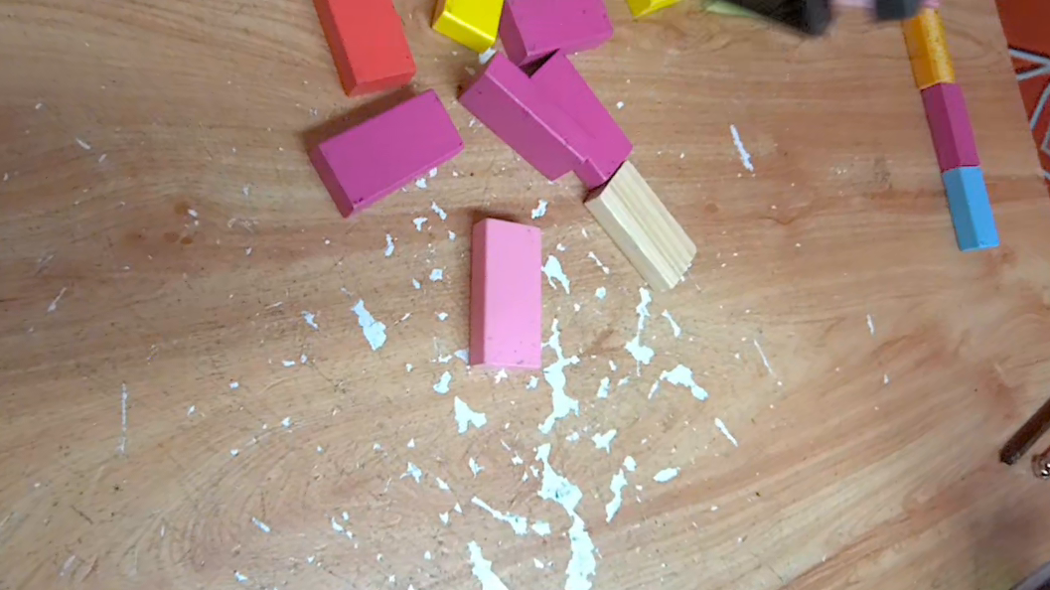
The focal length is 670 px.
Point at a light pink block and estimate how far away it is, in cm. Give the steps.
Position in the image: (508, 246)
Edges: (504, 367), (510, 222)
Size in the image = sqrt((510 - 504)^2 + (367 - 222)^2) = 145 px
True size: about 6.0 cm
Distance = focal length * true size / size in the image = 670 * 6.0 / 145 = 27.7 cm
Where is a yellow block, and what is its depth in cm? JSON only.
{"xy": [468, 14], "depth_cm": 30.6}
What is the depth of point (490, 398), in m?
0.29
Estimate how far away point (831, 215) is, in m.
0.42
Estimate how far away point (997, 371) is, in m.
0.48
